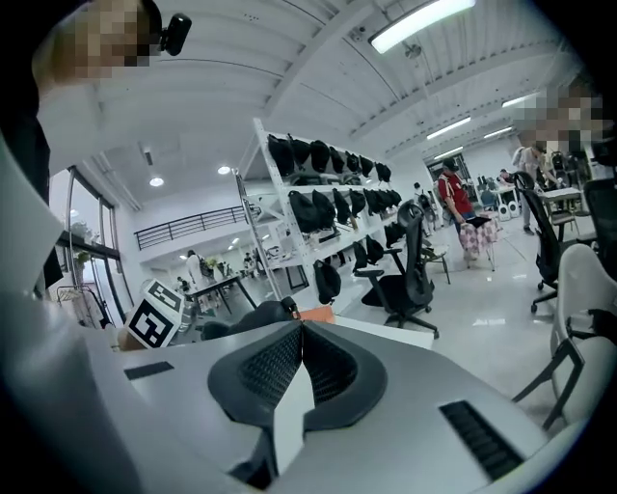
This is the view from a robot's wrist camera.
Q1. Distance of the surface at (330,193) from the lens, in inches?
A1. 39.9 in from the camera.

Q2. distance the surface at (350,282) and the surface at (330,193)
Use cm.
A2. About 75.3 cm, straight-line.

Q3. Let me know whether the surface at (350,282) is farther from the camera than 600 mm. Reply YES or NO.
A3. YES.

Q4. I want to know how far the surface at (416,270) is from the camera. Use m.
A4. About 0.933 m.

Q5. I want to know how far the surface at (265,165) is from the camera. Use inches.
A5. 44.2 in, roughly.

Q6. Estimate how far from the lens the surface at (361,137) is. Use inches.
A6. Its depth is about 92.1 in.

